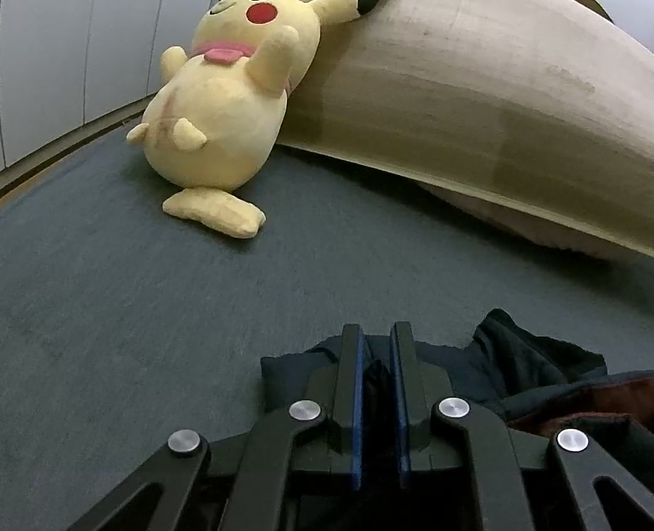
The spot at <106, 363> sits 27.4 cm from the camera.
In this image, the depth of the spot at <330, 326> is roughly 36.9 cm.
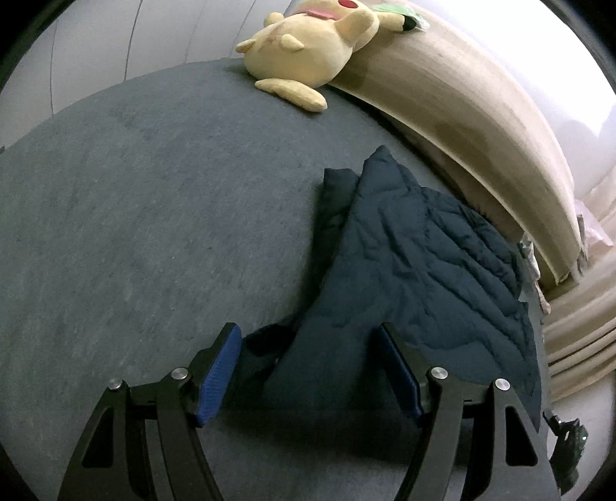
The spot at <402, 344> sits 9.2 cm from the camera.
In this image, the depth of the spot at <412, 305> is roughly 14.4 cm.
